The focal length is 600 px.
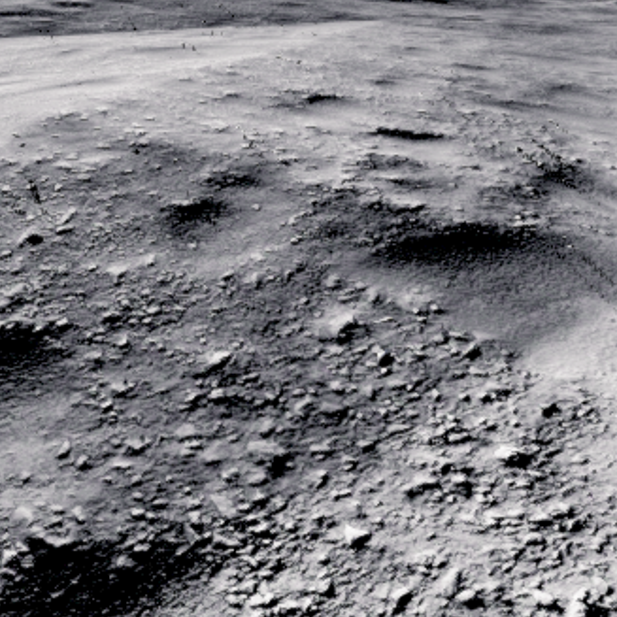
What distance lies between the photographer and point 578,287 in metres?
3.02

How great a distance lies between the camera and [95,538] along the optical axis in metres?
1.74

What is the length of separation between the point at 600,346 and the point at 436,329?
0.65m

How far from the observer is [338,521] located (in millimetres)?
1843

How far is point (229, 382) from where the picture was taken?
7.51 feet

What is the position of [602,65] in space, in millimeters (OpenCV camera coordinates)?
(4594, -3845, 10358)

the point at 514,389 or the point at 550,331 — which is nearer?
the point at 514,389

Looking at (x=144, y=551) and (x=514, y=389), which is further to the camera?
(x=514, y=389)

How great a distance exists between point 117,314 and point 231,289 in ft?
1.70

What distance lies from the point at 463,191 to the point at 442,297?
1190 mm

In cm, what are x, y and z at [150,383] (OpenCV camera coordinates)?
(-61, 29, 223)

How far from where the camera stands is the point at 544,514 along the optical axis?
73.2 inches

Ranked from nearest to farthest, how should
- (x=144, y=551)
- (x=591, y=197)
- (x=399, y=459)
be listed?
1. (x=144, y=551)
2. (x=399, y=459)
3. (x=591, y=197)

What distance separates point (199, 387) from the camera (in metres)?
2.25

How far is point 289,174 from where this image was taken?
3578 millimetres

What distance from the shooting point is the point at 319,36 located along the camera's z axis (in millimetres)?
8796

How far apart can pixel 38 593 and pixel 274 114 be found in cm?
397

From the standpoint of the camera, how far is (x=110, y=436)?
203cm

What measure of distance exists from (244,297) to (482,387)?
3.45 ft

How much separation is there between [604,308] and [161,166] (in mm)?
2416

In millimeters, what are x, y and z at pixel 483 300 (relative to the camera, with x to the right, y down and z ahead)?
(778, -28, 2858)

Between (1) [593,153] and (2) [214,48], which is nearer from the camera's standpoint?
(1) [593,153]

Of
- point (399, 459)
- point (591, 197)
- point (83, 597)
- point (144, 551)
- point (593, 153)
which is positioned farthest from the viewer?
point (593, 153)
